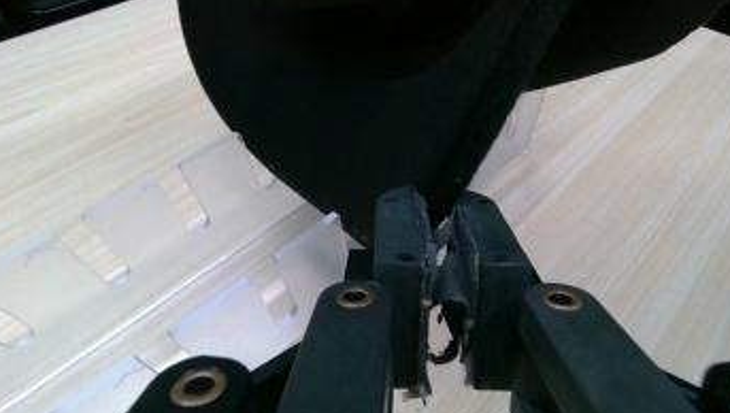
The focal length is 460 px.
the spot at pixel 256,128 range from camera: 0.199 meters
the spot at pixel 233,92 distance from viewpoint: 0.199 meters
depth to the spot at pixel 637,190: 0.269 meters
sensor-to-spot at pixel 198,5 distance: 0.190 meters
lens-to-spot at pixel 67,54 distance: 0.399 meters
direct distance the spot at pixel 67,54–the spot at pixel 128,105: 0.105 meters
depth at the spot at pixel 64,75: 0.377 meters
